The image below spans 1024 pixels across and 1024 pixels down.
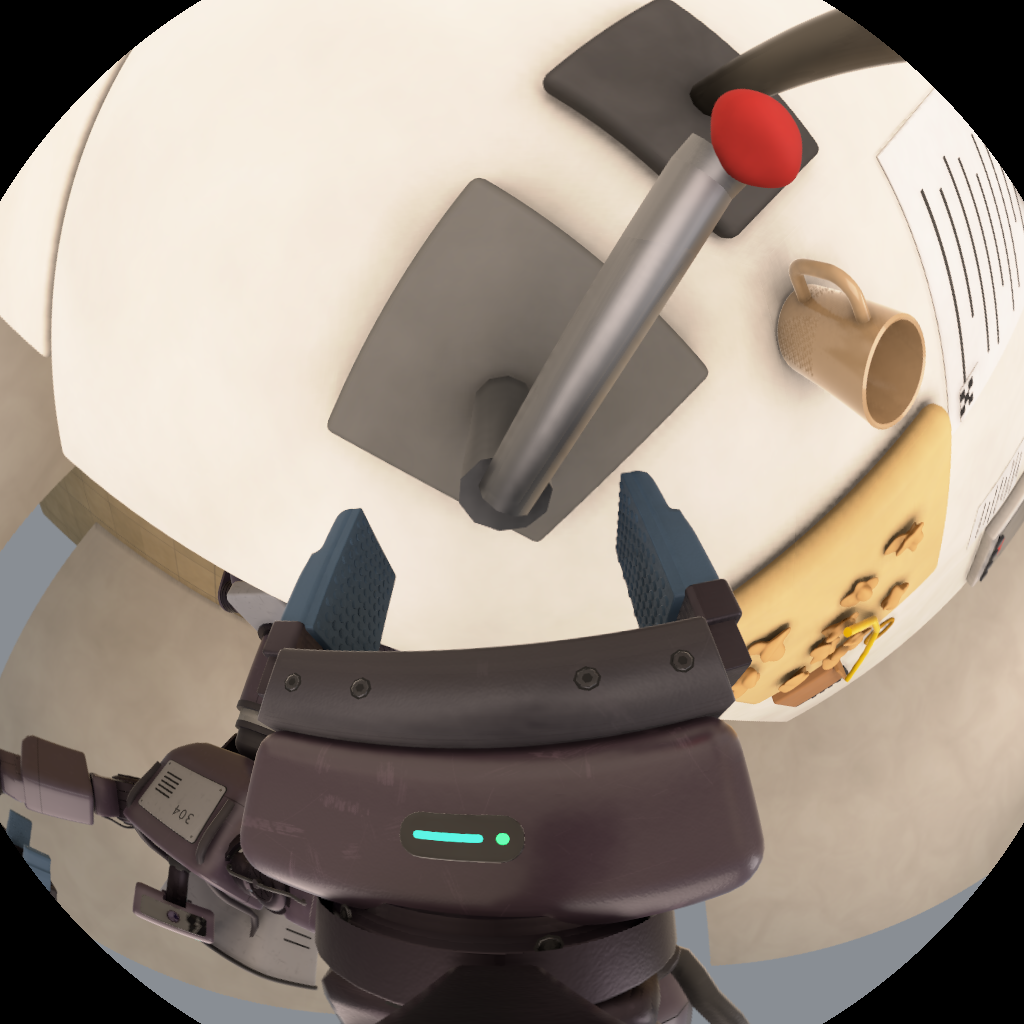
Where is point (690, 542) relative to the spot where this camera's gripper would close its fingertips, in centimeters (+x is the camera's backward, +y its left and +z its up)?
(4.5, -5.3, -0.1)

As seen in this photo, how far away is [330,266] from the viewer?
0.562 ft

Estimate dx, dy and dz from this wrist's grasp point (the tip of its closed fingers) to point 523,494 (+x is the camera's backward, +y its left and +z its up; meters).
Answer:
(0.009, -0.010, 0.013)

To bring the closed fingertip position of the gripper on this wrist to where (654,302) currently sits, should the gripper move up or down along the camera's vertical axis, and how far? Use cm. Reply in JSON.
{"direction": "up", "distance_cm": 6.4}

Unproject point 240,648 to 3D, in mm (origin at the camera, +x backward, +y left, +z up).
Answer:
(-1643, 1642, -825)

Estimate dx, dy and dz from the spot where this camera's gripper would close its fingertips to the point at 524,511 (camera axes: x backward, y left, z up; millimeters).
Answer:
(1, -11, 7)

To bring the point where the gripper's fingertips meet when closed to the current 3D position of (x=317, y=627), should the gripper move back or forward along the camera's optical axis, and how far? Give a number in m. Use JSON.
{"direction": "back", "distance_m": 0.047}

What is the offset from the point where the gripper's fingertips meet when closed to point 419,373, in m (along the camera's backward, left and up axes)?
(-0.060, 0.046, 0.086)

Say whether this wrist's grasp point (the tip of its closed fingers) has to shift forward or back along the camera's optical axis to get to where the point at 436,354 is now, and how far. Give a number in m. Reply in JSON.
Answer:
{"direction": "forward", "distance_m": 0.053}

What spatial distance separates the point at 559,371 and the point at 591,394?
1.1 cm

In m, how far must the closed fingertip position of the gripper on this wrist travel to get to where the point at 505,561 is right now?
0.214

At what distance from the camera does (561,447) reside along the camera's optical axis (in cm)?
11.2

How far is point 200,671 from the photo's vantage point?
137.3cm

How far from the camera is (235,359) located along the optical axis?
0.201 m

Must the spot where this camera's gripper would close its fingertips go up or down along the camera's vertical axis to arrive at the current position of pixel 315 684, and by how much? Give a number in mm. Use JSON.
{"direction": "down", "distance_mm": 29}

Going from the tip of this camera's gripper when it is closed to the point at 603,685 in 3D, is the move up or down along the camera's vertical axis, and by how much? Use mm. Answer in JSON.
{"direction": "down", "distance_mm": 23}

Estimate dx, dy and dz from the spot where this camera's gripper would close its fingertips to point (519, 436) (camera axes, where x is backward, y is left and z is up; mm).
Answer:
(19, -9, 31)

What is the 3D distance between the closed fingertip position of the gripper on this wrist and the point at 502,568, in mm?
221

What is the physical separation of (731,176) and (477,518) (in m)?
0.146

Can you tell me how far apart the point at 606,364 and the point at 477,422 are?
3.01 inches
